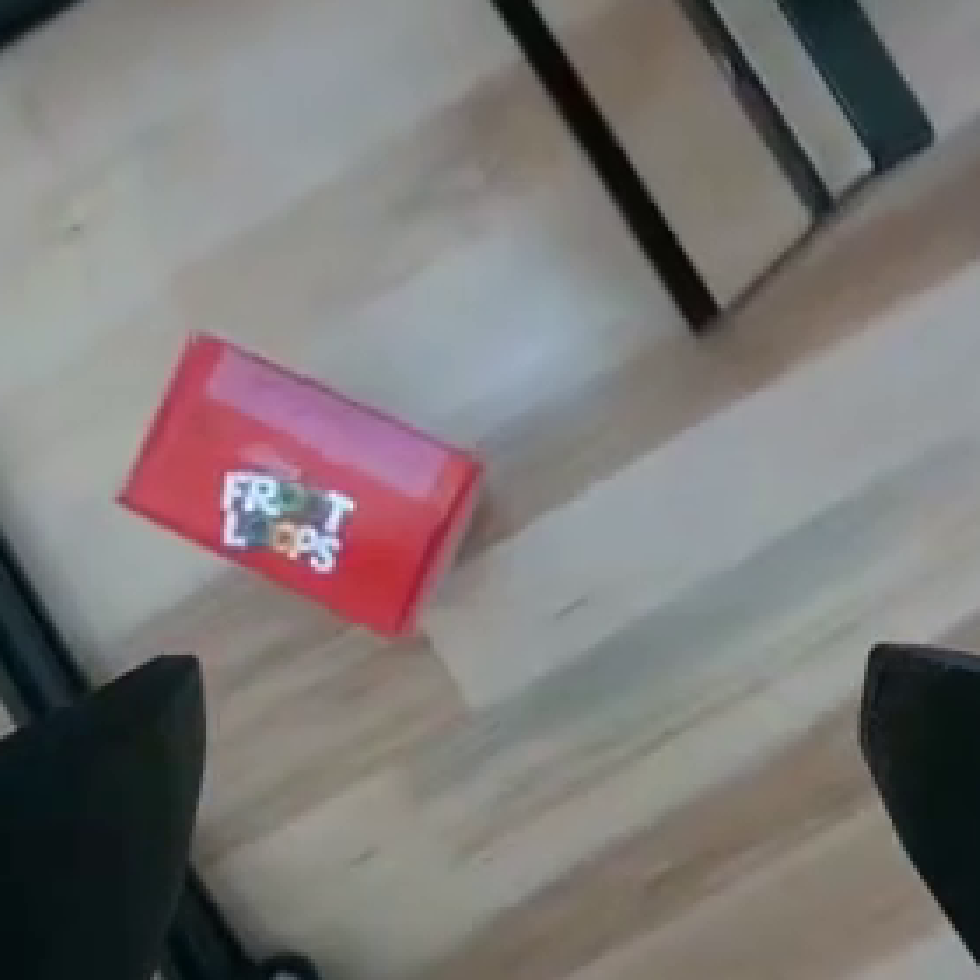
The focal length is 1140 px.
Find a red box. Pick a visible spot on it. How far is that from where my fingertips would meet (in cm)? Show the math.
Where the fingertips would meet: at (532, 706), depth ~ 11.0 cm
Red box: at (281, 477), depth ~ 24.4 cm
Forward = object depth - fingertip depth = 24.4 - 11.0 = 13.4 cm
Right of the fingertips ~ -4.1 cm
Down from the fingertips ~ -2.6 cm
Distance = sqrt(forward**2 + right**2 + down**2) = sqrt(13.4**2 + (-4.1)**2 + (-2.6)**2) = 14.3 cm
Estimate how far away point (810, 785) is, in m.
0.36
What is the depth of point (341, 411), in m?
0.24
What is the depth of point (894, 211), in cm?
35.6
